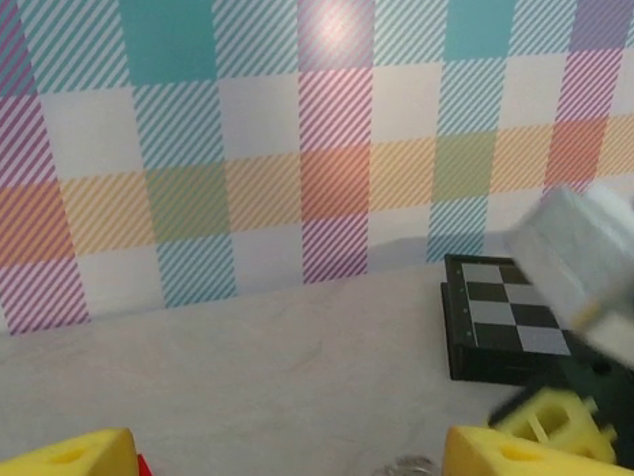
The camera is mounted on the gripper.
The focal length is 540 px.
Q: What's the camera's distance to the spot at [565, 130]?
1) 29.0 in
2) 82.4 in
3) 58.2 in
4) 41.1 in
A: 1
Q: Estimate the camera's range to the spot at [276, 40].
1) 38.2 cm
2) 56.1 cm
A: 2
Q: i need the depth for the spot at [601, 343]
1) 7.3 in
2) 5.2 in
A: 2
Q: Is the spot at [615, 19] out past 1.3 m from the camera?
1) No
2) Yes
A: 1
